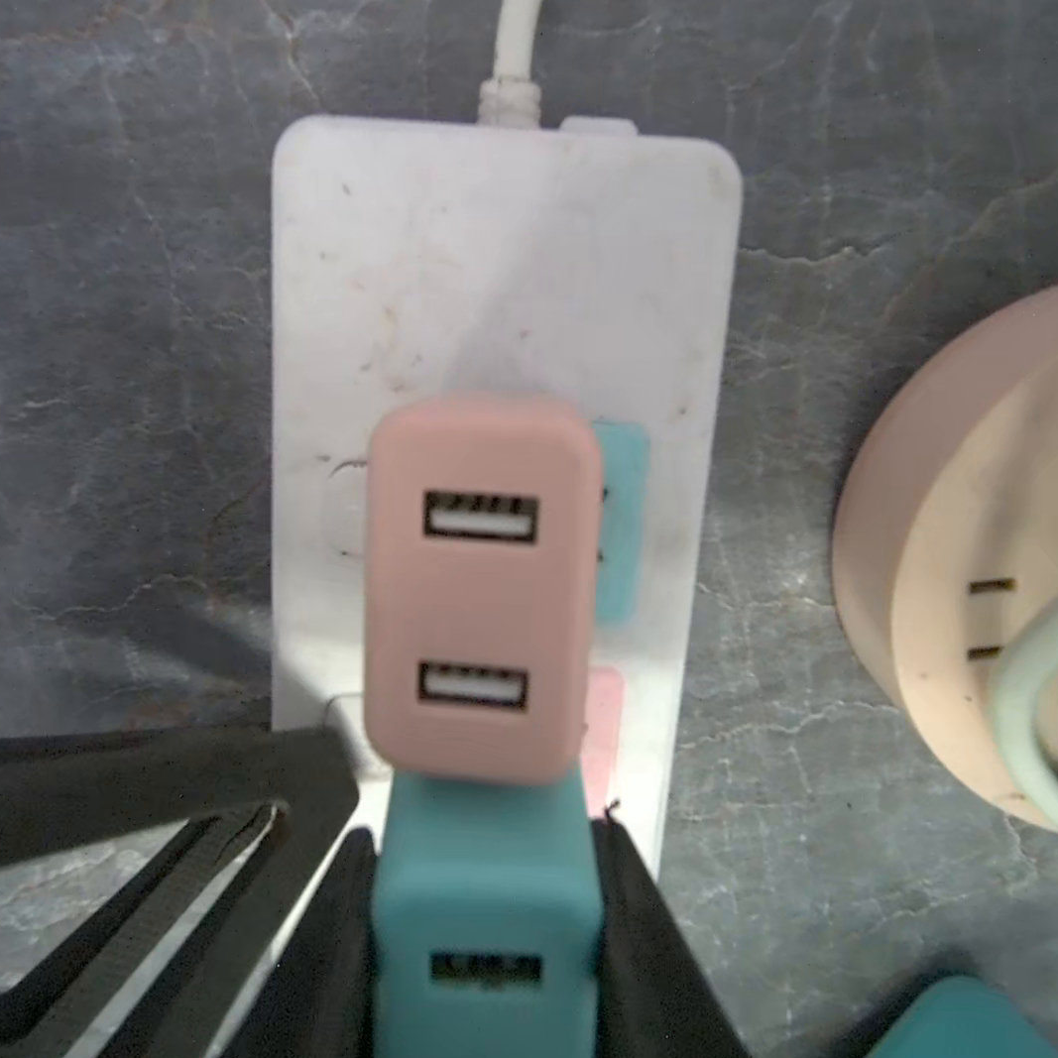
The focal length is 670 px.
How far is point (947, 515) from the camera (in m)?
0.118
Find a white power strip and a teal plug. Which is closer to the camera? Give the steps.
White power strip: at (479, 257), depth ≈ 11.1 cm
Teal plug: at (485, 906), depth ≈ 7.1 cm
Depths: 7.1 < 11.1
Closer to the camera: teal plug
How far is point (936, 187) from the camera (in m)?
0.138
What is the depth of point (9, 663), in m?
0.158
